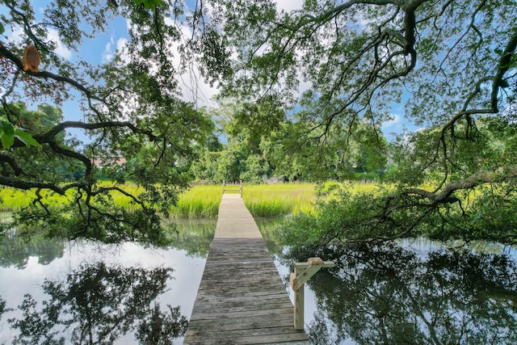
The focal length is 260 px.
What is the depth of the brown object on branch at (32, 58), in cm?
85.3
